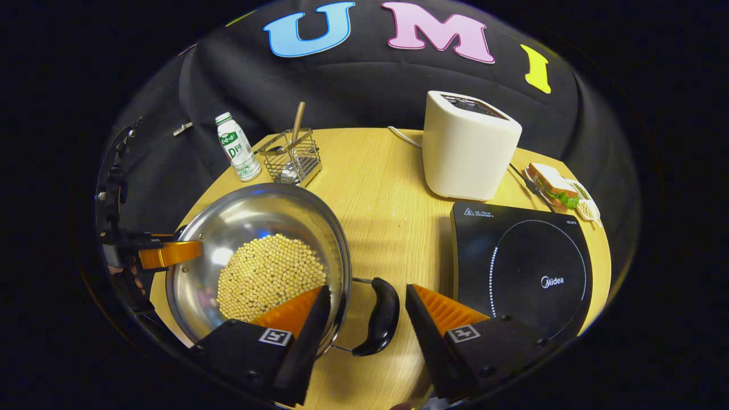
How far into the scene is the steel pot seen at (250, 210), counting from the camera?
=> ~22.2 centimetres
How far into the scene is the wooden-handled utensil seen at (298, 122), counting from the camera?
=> ~33.1 centimetres
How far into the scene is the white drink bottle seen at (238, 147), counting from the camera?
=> ~32.3 centimetres
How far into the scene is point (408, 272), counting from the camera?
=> ~21.9 centimetres
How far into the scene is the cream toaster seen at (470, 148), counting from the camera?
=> ~20.7 centimetres
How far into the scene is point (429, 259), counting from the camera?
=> ~22.8 centimetres
